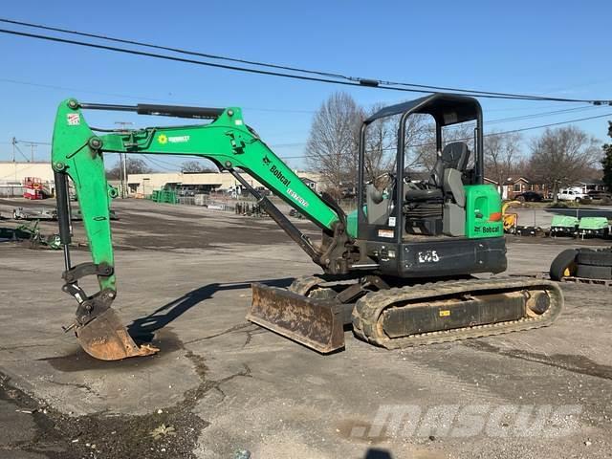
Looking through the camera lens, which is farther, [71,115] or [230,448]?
[71,115]

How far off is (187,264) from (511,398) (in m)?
13.1

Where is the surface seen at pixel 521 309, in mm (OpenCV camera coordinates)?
(3114, 1153, 8227)

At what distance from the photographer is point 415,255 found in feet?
24.0

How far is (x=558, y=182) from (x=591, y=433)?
81.8 metres

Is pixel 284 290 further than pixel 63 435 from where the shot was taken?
Yes

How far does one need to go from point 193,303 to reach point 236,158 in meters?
3.94

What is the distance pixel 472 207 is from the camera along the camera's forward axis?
777 centimetres

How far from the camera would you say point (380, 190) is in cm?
774

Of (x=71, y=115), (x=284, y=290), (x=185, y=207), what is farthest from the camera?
(x=185, y=207)

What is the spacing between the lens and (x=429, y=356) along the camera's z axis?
22.2ft

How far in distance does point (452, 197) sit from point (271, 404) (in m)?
3.95

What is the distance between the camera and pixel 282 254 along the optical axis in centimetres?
2058

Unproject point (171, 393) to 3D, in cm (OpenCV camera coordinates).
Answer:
(-131, 160, 555)

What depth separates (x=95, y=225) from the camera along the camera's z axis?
21.2ft

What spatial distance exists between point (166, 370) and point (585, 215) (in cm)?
2985

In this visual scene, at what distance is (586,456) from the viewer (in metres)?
4.16

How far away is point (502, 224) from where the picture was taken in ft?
27.0

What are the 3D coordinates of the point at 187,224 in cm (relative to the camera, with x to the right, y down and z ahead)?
(-815, -36, 3931)

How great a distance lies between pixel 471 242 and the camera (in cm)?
777

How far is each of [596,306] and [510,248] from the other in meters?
13.5

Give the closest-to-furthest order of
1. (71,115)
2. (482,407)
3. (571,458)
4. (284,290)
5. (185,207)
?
(571,458) < (482,407) < (71,115) < (284,290) < (185,207)

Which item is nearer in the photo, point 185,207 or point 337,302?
point 337,302
